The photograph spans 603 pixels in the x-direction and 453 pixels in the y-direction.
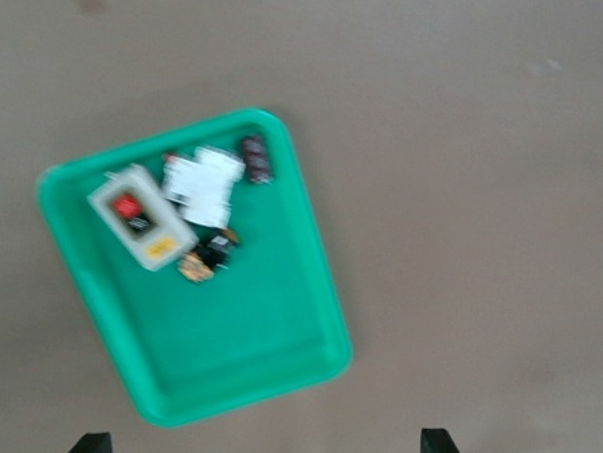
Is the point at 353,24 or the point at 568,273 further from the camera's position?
the point at 568,273

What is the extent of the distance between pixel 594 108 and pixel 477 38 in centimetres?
16.5

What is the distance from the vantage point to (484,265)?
63.7cm

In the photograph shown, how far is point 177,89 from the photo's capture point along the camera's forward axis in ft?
1.768

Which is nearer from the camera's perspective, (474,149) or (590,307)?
(474,149)

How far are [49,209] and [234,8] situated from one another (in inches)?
10.89

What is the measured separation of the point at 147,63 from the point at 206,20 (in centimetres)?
7.3

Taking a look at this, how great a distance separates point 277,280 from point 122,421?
0.887 ft

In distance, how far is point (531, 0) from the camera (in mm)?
553

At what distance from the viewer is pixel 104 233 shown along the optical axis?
0.570m

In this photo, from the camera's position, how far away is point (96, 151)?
1.796 ft

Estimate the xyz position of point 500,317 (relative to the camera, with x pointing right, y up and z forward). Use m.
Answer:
(0.255, -0.117, 0.662)

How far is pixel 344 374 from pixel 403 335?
9.0 centimetres

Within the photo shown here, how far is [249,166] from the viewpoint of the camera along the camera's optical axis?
1.801ft

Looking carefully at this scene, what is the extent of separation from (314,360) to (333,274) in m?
0.111

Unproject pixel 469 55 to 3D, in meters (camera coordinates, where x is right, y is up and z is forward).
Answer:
(0.180, 0.183, 0.563)

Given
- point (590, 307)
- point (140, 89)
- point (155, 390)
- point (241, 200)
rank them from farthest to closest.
point (590, 307)
point (155, 390)
point (241, 200)
point (140, 89)

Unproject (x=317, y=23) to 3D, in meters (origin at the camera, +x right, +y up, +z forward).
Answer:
(0.016, 0.206, 0.536)

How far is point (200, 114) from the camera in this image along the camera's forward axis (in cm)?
54.9

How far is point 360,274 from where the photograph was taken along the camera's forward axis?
62.2cm

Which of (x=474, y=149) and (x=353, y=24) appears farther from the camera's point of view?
(x=474, y=149)

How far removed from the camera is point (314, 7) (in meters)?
0.532

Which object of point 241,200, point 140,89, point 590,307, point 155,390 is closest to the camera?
point 140,89
